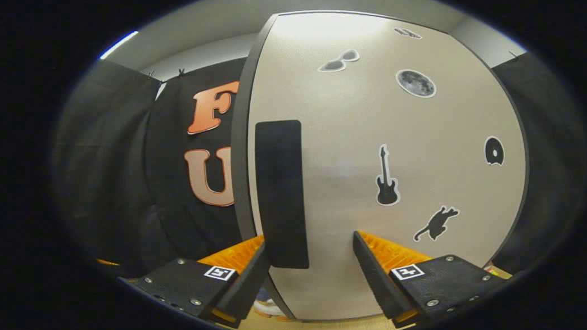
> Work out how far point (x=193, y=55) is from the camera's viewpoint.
It's roughly 70.2 cm from the lens.
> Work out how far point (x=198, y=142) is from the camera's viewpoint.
It's roughly 65.8 cm from the lens.
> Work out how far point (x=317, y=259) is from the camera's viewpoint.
It's roughly 13.6 cm from the lens.
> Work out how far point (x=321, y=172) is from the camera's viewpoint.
It's roughly 13.7 cm from the lens.
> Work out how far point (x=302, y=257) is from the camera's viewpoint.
It's roughly 11.2 cm from the lens.
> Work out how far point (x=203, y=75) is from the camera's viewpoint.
It's roughly 71.1 cm from the lens.
